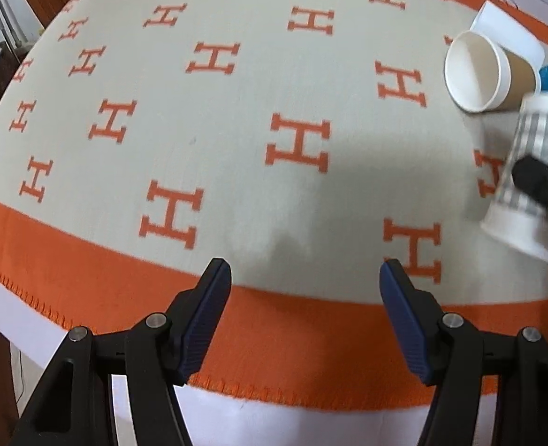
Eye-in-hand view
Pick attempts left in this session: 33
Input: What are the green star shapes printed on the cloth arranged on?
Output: They're orange H shapes, on a cream background.
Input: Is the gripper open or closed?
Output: The gripper is open.
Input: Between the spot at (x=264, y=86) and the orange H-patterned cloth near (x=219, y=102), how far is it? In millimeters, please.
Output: 40 millimeters.
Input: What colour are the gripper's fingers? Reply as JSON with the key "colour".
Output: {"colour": "black"}
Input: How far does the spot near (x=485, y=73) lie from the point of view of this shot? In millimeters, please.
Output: 169 millimeters.
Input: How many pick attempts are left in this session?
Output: There are 33 pick attempts left in this session.
